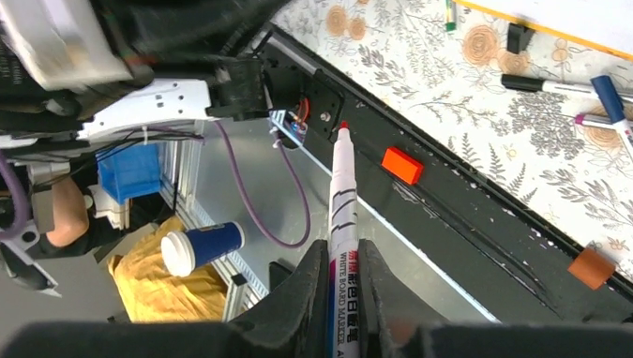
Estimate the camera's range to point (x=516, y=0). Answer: around 34 cm
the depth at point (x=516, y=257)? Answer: around 42 cm
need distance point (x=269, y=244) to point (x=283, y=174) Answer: around 16 cm
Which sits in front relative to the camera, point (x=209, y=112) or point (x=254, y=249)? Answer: point (x=209, y=112)
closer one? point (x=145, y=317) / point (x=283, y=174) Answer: point (x=283, y=174)
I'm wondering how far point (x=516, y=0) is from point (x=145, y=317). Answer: around 145 cm
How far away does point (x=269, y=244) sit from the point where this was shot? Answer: around 80 cm
